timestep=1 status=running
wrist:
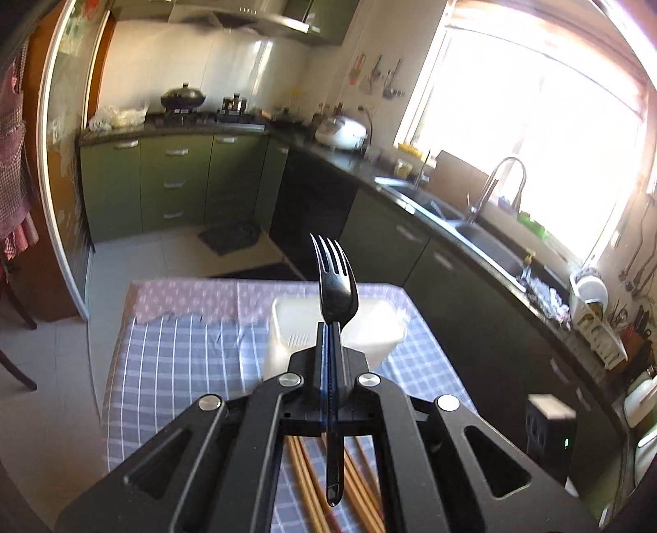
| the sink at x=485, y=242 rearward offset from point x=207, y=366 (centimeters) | 69.7 |
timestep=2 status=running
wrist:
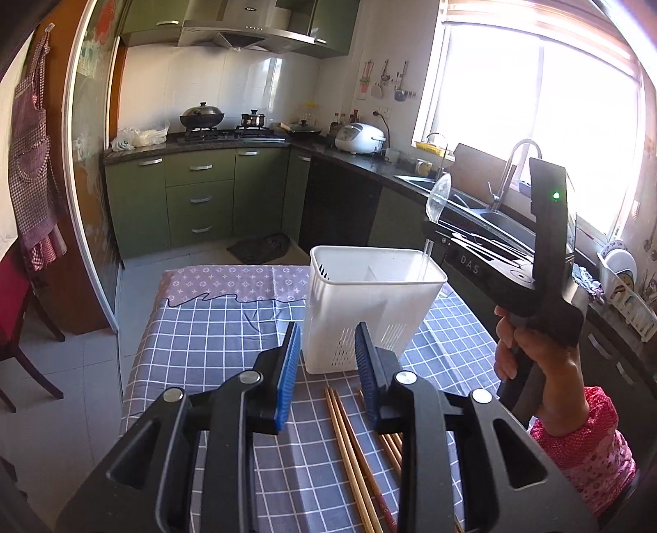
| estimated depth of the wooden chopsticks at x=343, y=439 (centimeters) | 23.3 |
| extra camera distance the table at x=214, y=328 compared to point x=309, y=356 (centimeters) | 5.1 |
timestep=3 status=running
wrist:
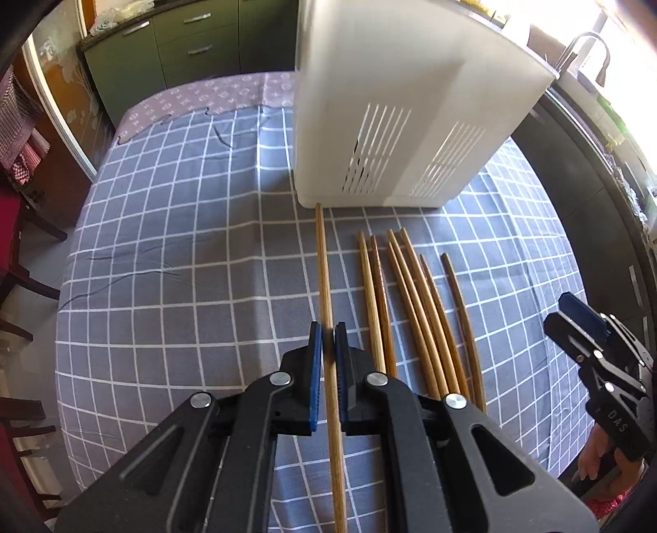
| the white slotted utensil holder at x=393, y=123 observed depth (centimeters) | 11.1 |
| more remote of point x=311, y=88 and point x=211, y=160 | point x=211, y=160 |
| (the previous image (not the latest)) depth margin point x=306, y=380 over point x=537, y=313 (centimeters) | 18.1 |
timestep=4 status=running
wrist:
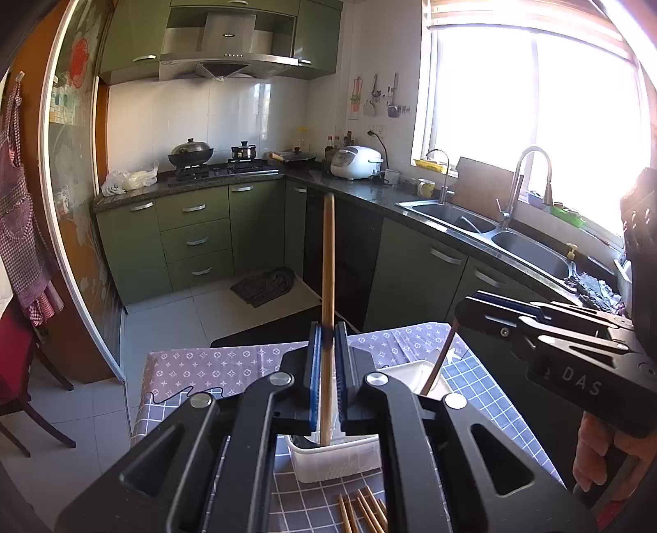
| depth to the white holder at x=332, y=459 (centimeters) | 16.2 |
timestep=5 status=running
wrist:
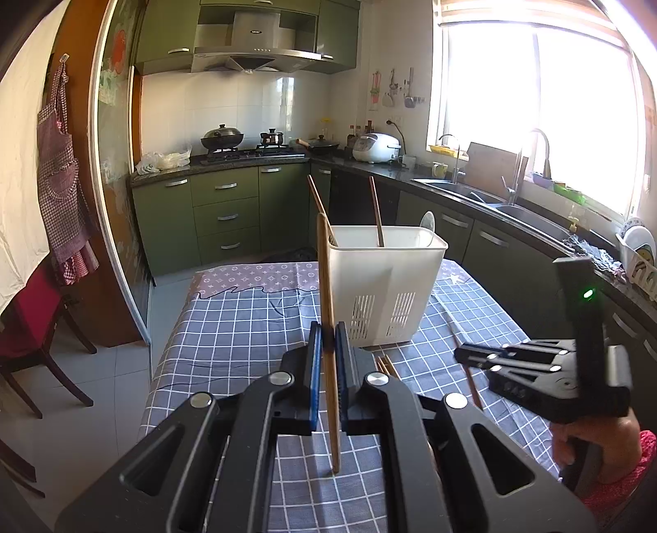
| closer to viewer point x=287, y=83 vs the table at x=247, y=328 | table at x=247, y=328 |
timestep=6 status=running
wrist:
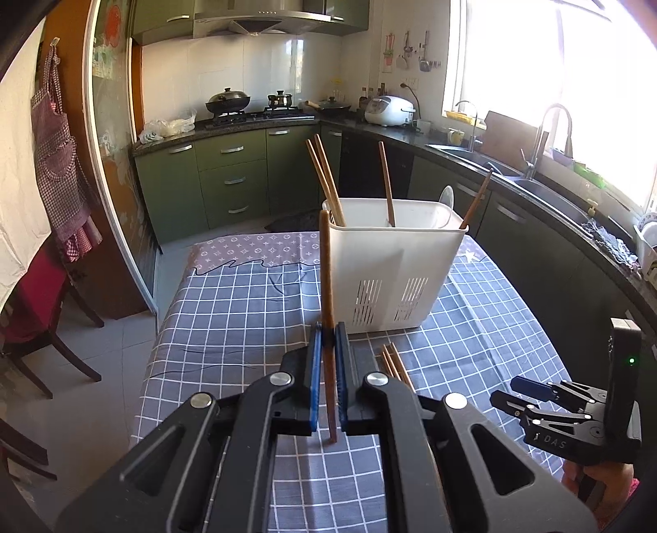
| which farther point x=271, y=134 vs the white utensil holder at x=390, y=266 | point x=271, y=134 |
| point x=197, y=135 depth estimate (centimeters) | 122.7 |
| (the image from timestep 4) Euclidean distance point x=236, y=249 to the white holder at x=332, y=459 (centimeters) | 164.2 |
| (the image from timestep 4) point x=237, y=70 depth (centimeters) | 126.5 |
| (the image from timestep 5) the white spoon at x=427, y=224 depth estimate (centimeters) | 30.4 |
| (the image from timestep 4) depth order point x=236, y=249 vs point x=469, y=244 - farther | point x=236, y=249 |
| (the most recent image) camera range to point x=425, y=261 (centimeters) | 23.8 |
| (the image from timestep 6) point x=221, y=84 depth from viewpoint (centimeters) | 145.1 |
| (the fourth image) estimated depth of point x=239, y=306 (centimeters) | 159.4 |
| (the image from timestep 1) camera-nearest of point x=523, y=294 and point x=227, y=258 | point x=523, y=294 |
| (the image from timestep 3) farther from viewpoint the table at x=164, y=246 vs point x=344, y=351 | table at x=164, y=246 |
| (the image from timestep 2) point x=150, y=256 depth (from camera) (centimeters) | 144.7 |
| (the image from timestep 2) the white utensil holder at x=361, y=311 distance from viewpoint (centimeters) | 24.5 |
